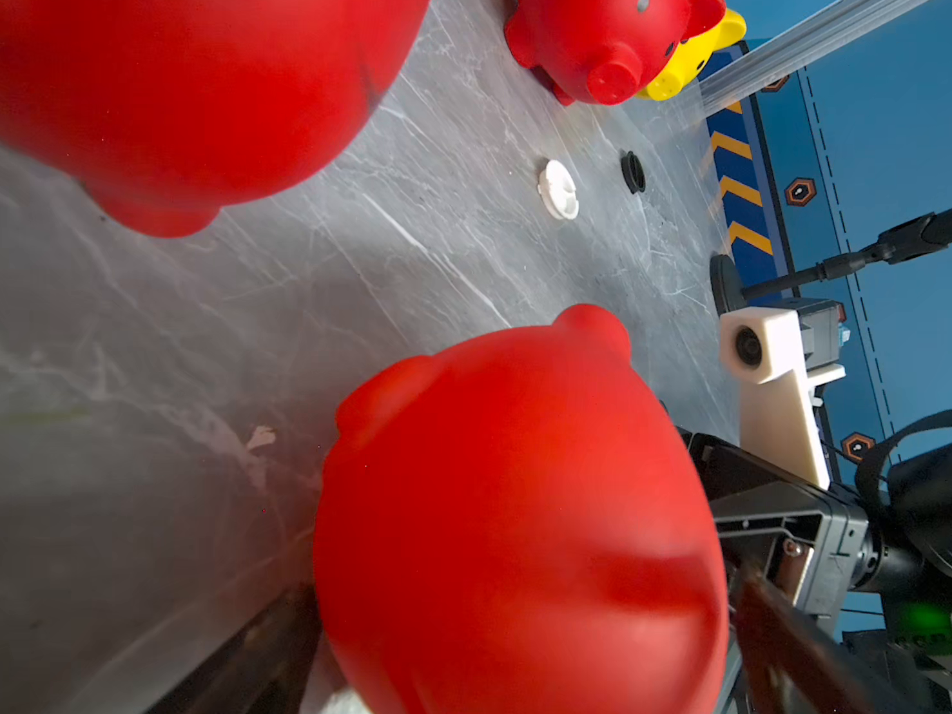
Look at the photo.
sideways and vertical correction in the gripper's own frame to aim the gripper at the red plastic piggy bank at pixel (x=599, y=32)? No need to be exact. right: 0.04 m / up: 0.13 m
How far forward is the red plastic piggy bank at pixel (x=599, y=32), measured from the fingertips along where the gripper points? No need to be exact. approximately 0.22 m
